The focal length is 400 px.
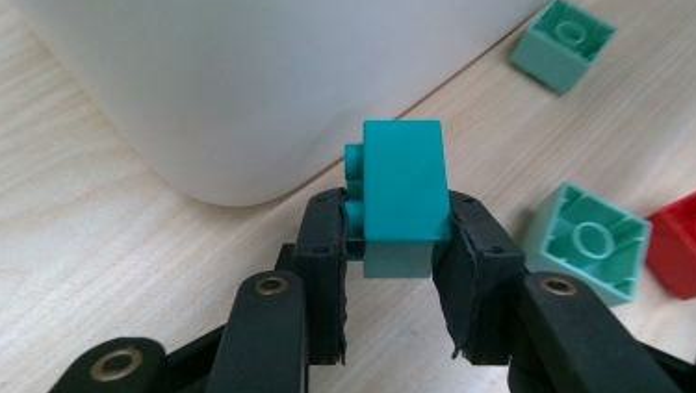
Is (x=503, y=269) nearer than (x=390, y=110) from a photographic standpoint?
Yes

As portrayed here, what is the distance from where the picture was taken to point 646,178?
17.2cm

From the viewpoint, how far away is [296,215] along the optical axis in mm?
150

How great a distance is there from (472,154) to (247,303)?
129 mm

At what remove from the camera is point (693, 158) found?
18.0 centimetres

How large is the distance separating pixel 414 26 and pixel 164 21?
0.232 ft

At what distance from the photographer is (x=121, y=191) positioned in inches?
5.81

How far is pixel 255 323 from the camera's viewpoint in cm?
6.2

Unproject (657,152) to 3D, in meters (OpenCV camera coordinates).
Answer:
(0.141, -0.020, 0.179)

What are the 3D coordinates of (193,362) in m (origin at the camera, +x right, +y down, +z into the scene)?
(-0.025, 0.027, 0.064)

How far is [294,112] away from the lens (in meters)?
0.106

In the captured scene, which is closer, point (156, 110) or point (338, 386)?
point (156, 110)

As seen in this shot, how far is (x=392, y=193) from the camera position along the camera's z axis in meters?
0.082

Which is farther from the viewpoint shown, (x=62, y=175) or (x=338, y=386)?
(x=62, y=175)

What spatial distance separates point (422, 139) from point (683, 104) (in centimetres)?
18.9

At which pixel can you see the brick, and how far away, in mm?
[401,191], 82 mm

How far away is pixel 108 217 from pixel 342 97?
0.094 m

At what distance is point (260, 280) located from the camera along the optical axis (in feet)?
0.237
